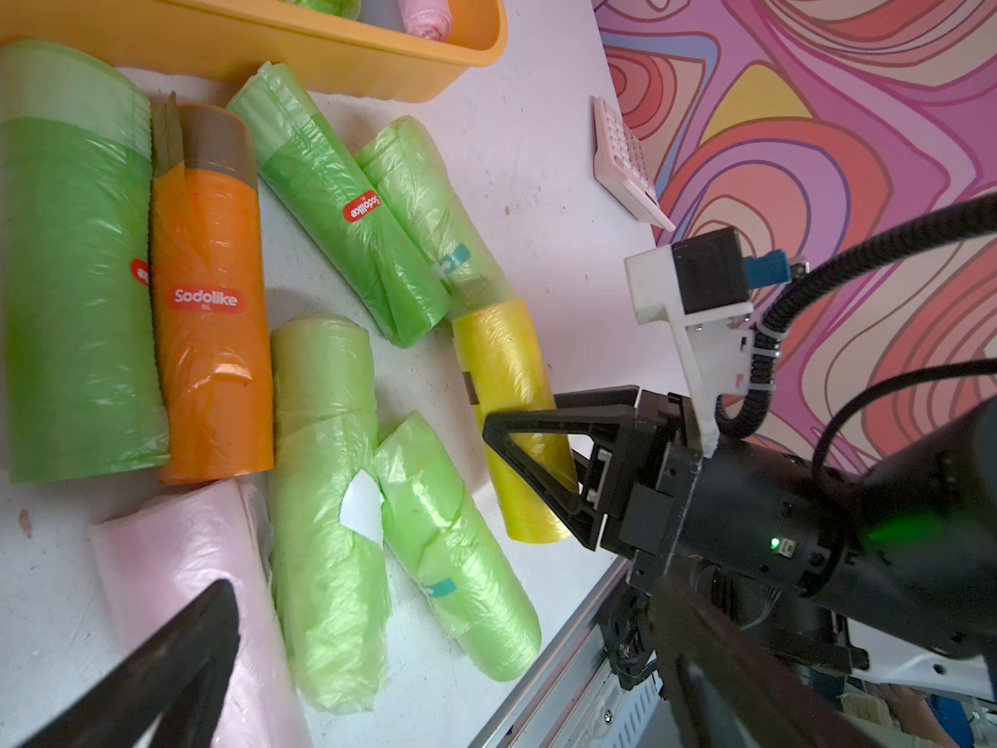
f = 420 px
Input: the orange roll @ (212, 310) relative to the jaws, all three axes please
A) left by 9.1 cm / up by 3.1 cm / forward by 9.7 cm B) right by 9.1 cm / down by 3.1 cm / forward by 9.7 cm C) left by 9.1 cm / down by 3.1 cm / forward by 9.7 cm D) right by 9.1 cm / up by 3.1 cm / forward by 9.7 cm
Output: A
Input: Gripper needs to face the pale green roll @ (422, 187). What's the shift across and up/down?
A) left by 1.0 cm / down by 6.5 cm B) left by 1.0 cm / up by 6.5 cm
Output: B
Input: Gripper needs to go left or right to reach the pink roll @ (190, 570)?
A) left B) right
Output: A
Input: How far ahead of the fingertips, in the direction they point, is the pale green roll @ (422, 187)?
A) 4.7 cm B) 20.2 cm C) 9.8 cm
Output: B
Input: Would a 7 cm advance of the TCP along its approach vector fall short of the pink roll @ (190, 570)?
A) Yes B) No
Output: B
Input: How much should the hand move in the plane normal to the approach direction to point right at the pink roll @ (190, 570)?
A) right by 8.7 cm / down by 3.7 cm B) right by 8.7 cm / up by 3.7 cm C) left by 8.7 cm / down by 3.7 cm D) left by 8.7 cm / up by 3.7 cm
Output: C
